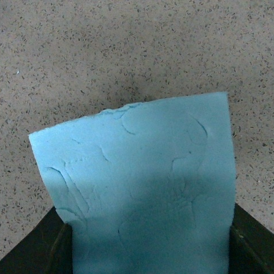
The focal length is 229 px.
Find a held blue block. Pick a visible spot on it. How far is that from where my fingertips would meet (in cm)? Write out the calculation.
Where the fingertips would meet: pixel (142, 181), depth ≈ 10.2 cm
Held blue block: pixel (143, 182), depth ≈ 7.0 cm
Ahead = object depth − fingertip depth = 7.0 − 10.2 = -3.2 cm
Right of the fingertips ≈ -0.3 cm
Down from the fingertips ≈ -0.5 cm
Distance = √(ahead² + right² + down²) = √((-3.2)² + (-0.3)² + (-0.5)²) = 3.3 cm
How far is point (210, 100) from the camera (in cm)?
6.7
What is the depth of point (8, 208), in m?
0.196
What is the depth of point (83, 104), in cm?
19.8
